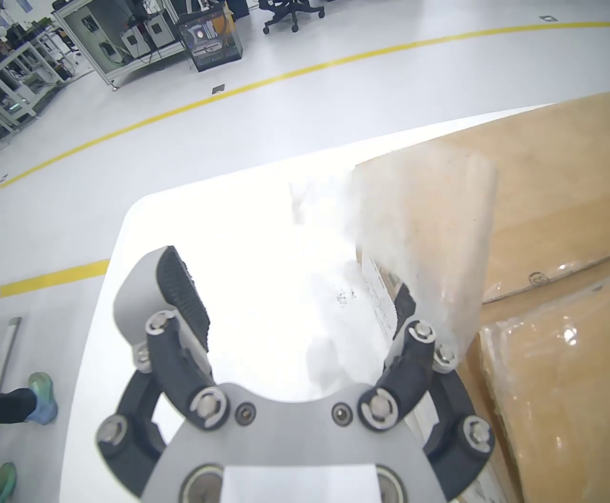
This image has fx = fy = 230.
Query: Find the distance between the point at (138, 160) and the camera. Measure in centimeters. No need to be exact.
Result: 166 centimeters
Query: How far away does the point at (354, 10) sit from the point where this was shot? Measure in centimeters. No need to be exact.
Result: 219 centimeters
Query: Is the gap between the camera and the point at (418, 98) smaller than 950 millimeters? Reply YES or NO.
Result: NO
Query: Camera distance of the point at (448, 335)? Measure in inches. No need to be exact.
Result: 4 inches
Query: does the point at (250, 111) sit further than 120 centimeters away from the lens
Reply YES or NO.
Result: YES
